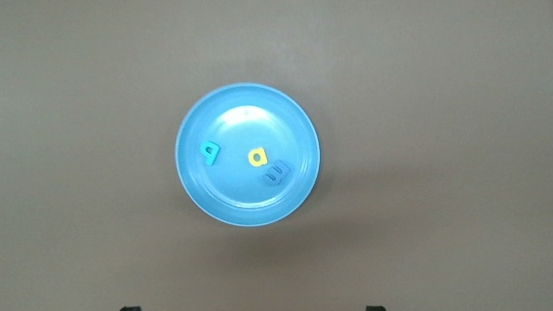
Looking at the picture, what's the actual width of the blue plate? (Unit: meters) 0.196 m
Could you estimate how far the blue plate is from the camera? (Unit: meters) 0.532 m
